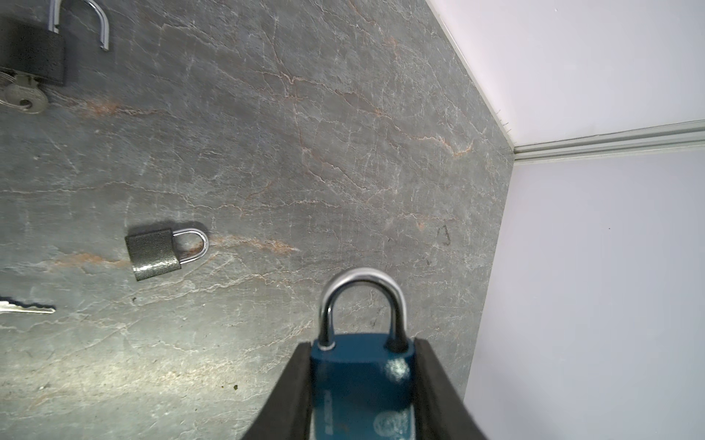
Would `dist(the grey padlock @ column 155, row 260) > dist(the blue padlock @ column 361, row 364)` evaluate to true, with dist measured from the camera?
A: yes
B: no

A

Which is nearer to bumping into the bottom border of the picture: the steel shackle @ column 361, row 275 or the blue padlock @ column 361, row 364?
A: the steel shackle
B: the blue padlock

B

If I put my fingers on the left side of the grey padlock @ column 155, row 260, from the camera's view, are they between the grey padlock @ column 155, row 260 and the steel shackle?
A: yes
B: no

B

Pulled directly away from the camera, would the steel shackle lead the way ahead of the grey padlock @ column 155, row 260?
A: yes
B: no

B

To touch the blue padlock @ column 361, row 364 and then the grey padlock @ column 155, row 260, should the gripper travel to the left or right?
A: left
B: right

A

